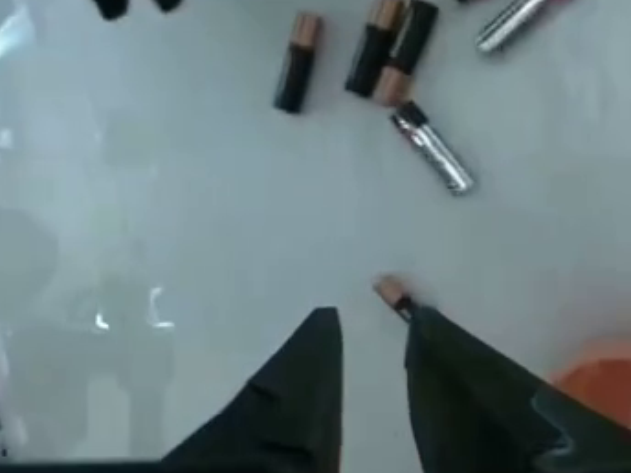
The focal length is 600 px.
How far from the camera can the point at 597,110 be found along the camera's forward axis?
25.6 centimetres

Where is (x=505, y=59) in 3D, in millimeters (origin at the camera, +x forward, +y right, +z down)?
(269, 85, -79)

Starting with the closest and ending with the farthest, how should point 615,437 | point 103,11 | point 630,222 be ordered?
point 615,437 → point 103,11 → point 630,222

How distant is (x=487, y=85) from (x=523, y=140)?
0.099 feet

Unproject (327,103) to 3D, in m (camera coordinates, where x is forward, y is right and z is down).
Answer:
(0.305, 0.006, -0.067)

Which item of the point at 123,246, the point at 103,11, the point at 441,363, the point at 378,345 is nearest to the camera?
the point at 441,363

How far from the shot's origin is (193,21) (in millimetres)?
333

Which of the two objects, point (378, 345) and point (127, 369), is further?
point (127, 369)

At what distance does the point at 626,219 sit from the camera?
0.25m

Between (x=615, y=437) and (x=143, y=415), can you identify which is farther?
(x=143, y=415)

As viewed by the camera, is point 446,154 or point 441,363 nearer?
point 441,363

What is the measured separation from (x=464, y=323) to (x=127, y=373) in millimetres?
209

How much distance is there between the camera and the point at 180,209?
345 millimetres

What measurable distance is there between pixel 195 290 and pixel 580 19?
237 mm

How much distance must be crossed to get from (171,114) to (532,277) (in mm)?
213

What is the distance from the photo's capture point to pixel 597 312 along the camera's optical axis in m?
0.26

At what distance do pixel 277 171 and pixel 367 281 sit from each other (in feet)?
0.24

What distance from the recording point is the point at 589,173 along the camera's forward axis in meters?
0.26

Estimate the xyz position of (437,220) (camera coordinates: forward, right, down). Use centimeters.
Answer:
(28.6, 5.8, -0.7)

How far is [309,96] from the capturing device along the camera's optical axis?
1.012 feet

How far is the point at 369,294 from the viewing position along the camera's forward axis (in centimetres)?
30.3

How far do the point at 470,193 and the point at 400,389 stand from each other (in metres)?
0.10

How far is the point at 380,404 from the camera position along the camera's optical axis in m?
0.30
